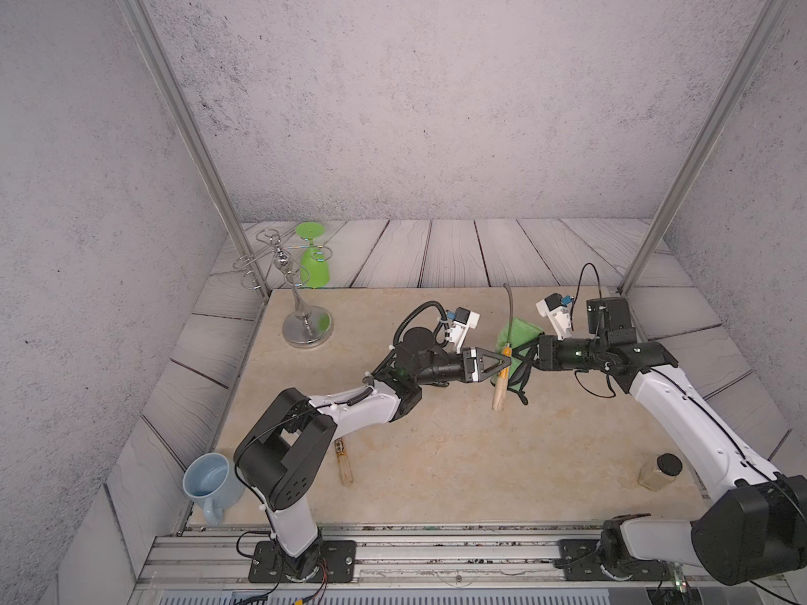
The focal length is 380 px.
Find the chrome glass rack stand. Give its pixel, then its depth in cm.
(310, 327), 113.5 cm
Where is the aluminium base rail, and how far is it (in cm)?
(499, 556), 75.9 cm
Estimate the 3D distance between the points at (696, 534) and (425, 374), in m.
0.444
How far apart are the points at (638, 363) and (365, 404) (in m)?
0.410
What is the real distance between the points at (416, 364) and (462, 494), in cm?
35.6
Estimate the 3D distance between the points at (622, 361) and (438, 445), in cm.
48.8
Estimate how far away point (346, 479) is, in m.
0.834
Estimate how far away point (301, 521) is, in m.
0.593
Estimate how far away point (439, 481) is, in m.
0.855
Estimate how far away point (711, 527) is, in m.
0.431
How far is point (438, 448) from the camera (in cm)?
90.1
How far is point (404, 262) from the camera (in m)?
1.190
